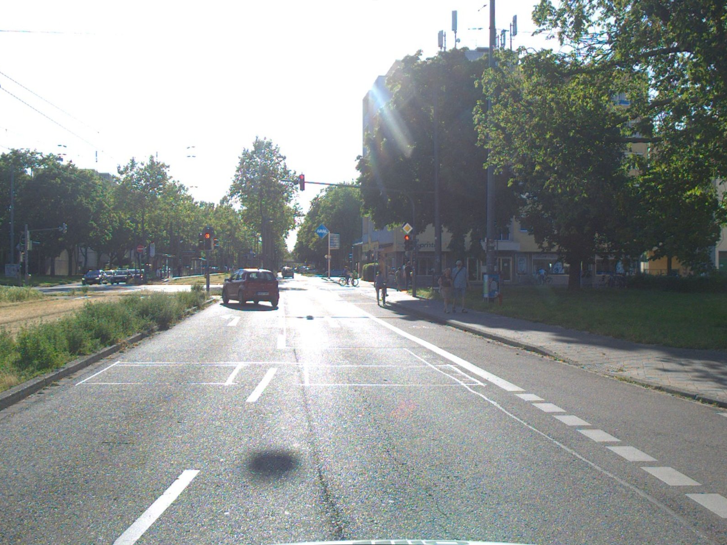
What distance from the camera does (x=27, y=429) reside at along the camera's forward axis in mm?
6766

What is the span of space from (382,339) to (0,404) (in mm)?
9617

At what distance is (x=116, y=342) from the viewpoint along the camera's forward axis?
13592 mm

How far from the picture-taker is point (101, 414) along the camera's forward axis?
750 cm

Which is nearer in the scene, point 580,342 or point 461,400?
point 461,400

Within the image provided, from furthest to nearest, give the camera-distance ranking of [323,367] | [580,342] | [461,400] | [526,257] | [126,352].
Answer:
[526,257], [580,342], [126,352], [323,367], [461,400]

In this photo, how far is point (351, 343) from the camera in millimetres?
15435

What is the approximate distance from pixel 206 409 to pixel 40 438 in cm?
182

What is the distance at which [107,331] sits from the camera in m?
13.9

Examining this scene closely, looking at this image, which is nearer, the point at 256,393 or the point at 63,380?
the point at 256,393

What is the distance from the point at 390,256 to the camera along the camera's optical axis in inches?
2916

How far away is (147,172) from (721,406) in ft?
236

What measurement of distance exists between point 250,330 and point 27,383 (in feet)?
31.3

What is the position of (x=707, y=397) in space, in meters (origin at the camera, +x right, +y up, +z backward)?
(4.21, -1.46, -8.94)

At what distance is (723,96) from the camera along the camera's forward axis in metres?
12.3

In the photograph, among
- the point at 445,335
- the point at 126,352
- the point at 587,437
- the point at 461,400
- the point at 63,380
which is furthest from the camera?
the point at 445,335

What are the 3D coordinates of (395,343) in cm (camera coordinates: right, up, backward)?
(67, -142, -1531)

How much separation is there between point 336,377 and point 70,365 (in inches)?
152

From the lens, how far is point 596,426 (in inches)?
280

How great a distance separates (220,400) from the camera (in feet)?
26.9

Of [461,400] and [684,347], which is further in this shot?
[684,347]

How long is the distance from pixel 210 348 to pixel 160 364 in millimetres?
2409

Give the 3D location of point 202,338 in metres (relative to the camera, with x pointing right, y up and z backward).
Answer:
(-3.55, -1.37, -16.23)
